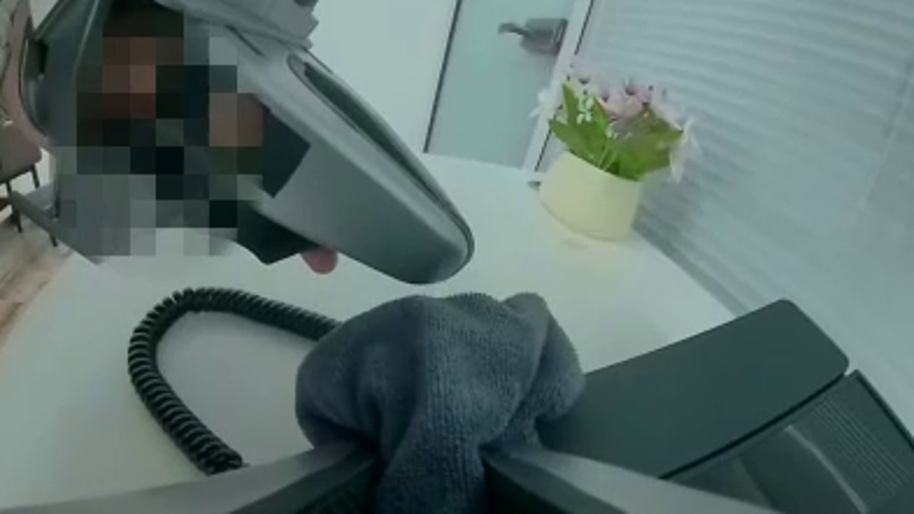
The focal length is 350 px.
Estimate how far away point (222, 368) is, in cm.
15.0
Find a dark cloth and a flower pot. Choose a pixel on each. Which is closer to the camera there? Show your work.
Dark cloth: pixel (438, 361), depth ≈ 9.6 cm
Flower pot: pixel (594, 196), depth ≈ 38.6 cm
Compare the depths: 9.6 < 38.6
Closer to the camera: dark cloth
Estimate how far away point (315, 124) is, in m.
0.084
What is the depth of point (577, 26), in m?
0.573
